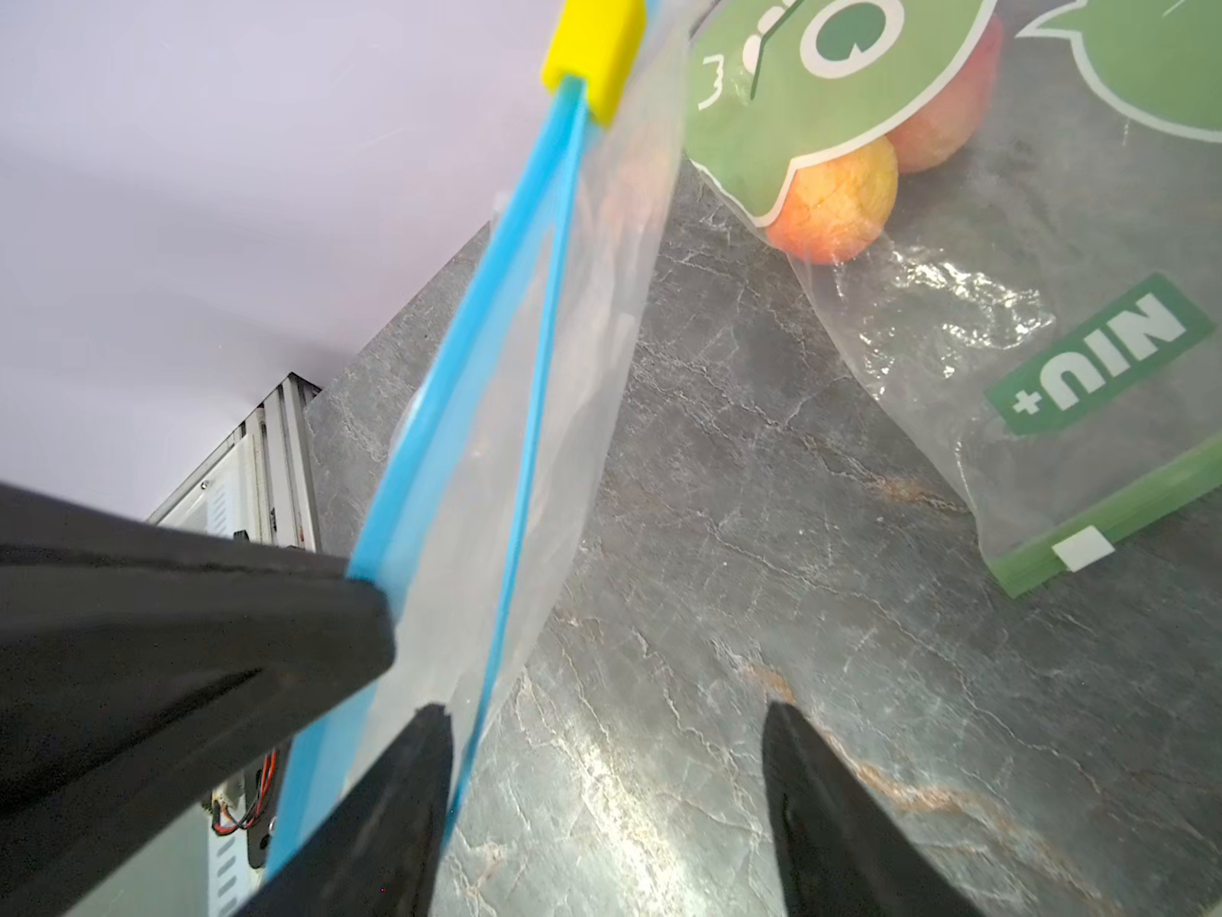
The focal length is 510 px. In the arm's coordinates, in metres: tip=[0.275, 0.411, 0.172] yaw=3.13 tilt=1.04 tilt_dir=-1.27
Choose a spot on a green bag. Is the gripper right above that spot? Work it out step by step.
Green bag: pixel (1096, 333)
Where the gripper would land: (780, 744)
Error right in the picture ≈ 0.155 m
Error up in the picture ≈ 0.144 m
Picture right, in the arm's axes = (cos(yaw), sin(yaw)) = (cos(3.13), sin(3.13)) = (-1.000, 0.012)
Picture up, in the arm's axes = (-sin(yaw), cos(yaw)) = (-0.012, -1.000)
Move = error right · picture right + error up · picture up = 0.155 · (-1.000, 0.012) + 0.144 · (-0.012, -1.000) = (-0.157, -0.142) m
Goal = tip + move = (0.275, 0.411) + (-0.157, -0.142) = (0.118, 0.269) m
Length of the move = √((-0.157)² + (-0.142)²) = 0.212 m
Lined up (within 0.02 m)? 0.212 ≥ 0.02, so no
